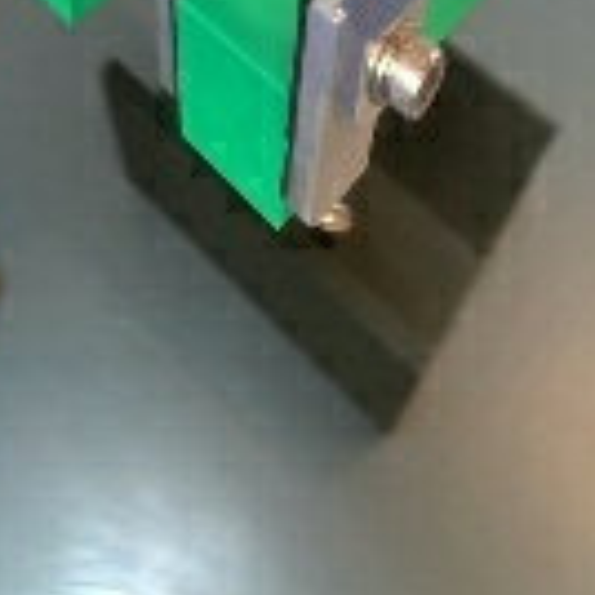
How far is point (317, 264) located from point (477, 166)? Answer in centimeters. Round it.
around 8 centimeters

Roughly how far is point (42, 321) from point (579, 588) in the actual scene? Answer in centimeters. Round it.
around 19 centimeters

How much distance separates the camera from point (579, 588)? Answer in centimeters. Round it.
around 23 centimeters

